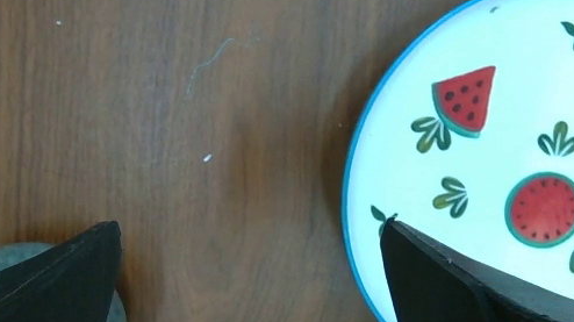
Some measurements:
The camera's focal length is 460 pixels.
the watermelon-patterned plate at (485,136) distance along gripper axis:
7.8 centimetres
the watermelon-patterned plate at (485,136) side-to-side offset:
right 11.7 centimetres
